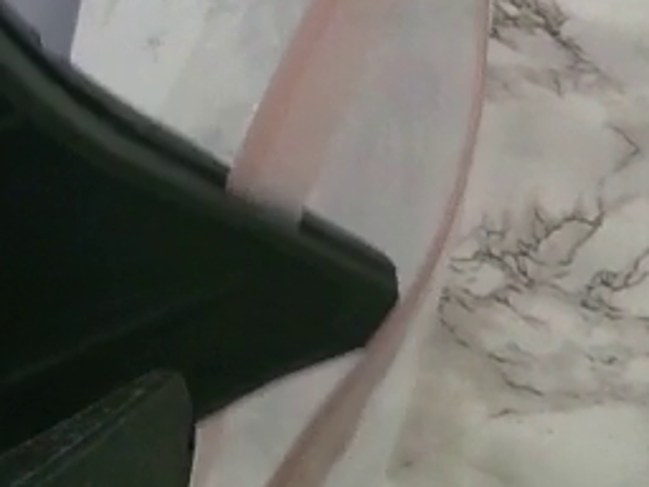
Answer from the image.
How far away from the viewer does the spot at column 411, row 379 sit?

It's about 16.1in away.

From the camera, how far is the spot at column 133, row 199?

It's about 6.7in away.

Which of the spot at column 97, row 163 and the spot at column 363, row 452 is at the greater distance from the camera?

I'd go with the spot at column 363, row 452.

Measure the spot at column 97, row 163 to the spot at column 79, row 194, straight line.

Roughly 0.3in in a straight line.

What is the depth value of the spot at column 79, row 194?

Roughly 6.5in from the viewpoint.

